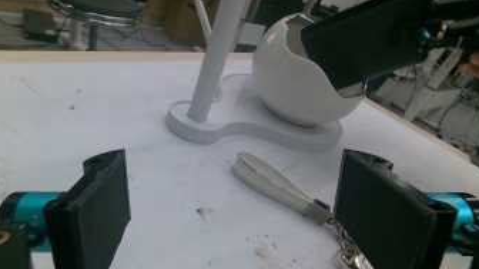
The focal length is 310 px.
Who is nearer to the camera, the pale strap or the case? the pale strap
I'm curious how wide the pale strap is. approx. 2.0 cm
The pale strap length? approx. 8.7 cm
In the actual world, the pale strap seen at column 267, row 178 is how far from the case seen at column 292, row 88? approx. 11.7 cm
